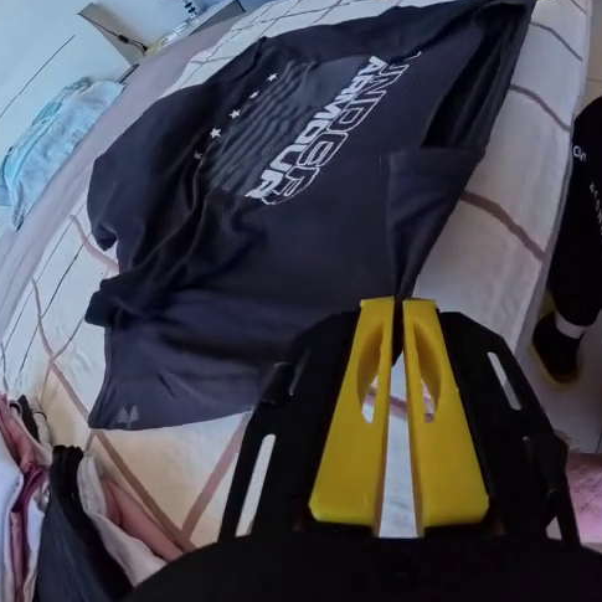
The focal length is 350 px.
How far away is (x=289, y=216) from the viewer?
335mm

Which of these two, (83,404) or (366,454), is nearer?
(366,454)

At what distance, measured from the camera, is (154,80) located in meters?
1.110

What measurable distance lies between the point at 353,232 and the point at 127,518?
333mm

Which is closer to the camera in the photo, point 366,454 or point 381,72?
point 366,454

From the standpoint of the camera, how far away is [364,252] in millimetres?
274

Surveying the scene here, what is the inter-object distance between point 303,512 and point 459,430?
0.038 metres

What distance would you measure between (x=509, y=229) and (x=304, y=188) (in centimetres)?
20.3

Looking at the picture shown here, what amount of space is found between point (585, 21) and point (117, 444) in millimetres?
911

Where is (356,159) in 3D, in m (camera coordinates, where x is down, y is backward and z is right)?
(-0.143, -0.334, 0.052)

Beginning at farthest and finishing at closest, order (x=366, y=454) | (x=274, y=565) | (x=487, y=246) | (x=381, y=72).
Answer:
(x=381, y=72) > (x=487, y=246) > (x=366, y=454) > (x=274, y=565)

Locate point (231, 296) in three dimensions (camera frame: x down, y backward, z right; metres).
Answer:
(-0.005, -0.323, -0.064)

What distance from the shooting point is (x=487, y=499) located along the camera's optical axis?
0.179ft

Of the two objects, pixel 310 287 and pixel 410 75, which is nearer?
pixel 310 287

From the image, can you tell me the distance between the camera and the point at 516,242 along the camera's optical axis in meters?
0.262

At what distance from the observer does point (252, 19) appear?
910 millimetres

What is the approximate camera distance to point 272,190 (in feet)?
1.228

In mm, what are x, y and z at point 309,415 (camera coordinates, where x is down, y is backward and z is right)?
(27, -81, 1)

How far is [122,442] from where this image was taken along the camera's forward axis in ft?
1.120

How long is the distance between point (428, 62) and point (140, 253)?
1.449 ft

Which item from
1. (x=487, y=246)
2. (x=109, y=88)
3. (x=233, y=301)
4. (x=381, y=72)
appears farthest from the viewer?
(x=109, y=88)

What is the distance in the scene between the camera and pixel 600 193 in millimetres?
296

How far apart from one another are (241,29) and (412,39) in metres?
0.747
